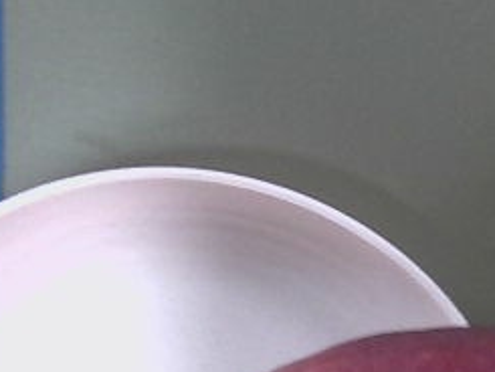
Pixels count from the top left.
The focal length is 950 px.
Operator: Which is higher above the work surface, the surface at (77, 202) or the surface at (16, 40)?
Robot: the surface at (77, 202)
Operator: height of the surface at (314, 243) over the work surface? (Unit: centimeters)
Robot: 1.8 cm
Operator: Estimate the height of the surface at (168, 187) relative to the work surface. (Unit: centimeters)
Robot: 2.7 cm
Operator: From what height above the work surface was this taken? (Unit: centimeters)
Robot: 27.3 cm
